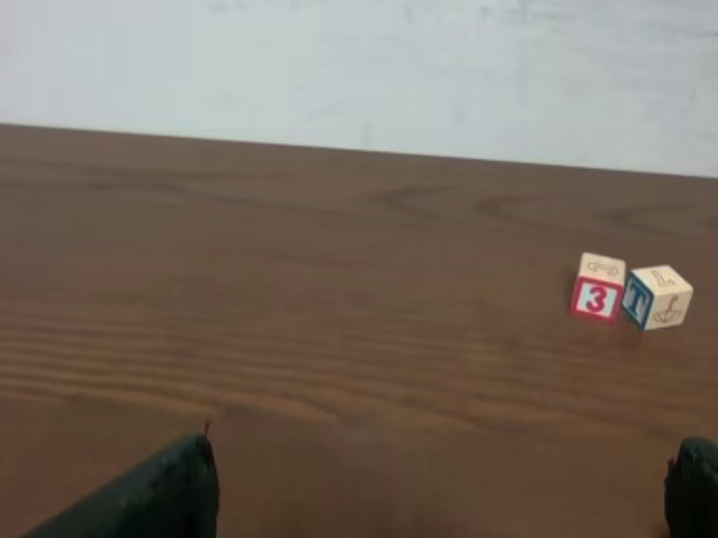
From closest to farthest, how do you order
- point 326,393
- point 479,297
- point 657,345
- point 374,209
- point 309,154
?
1. point 326,393
2. point 657,345
3. point 479,297
4. point 374,209
5. point 309,154

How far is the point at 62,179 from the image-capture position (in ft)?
1.79

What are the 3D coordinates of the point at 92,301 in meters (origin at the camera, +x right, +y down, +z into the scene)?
(-0.160, 0.019, 0.405)

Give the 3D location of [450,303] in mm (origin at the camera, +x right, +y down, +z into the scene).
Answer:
(61, 22, 404)

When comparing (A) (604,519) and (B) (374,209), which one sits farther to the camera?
(B) (374,209)

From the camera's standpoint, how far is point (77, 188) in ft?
1.74

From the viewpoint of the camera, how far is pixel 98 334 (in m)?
0.38

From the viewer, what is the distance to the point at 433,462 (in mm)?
298

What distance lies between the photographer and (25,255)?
1.472 feet

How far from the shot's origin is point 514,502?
0.28 metres

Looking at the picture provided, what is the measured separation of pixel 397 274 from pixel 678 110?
32.9cm

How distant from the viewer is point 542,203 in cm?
52.0

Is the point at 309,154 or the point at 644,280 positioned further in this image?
the point at 309,154

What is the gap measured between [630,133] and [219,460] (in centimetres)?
46.6

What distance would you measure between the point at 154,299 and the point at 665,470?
12.19 inches

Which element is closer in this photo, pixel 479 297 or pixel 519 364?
pixel 519 364

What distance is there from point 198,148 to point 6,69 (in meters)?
0.18

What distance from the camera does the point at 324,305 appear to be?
0.40 metres

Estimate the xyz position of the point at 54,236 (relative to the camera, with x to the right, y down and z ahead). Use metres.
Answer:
(-0.212, -0.024, 0.471)

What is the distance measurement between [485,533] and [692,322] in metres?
0.22

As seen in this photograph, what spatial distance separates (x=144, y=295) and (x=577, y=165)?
40.4 centimetres

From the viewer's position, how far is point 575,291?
1.270 ft

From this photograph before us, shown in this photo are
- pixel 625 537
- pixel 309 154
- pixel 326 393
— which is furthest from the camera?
pixel 309 154
